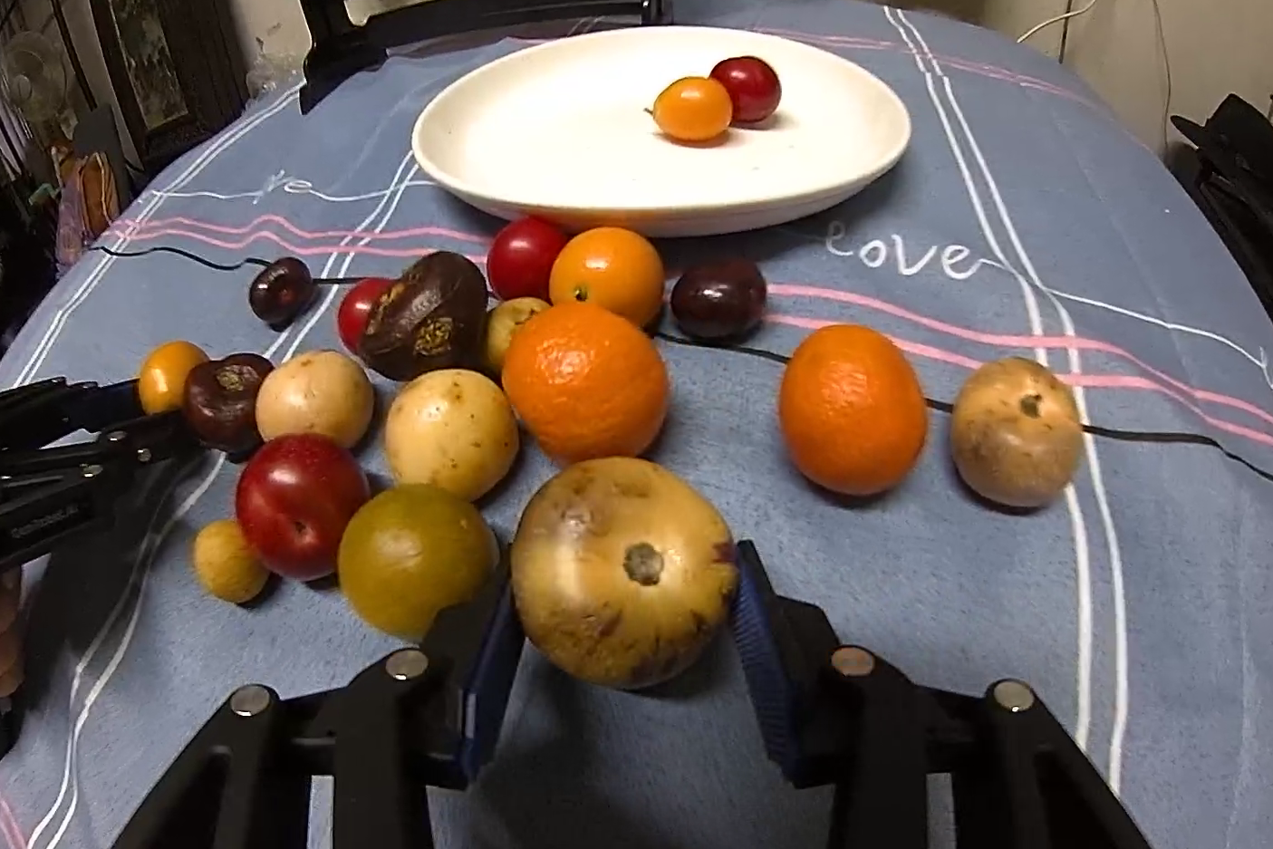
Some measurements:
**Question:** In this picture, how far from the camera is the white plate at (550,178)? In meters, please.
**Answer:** 0.25 m

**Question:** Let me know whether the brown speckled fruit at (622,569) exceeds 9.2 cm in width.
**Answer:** no

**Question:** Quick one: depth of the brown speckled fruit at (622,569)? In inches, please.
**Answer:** 4 in

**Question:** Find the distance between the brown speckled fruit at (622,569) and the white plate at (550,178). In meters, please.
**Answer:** 0.21 m

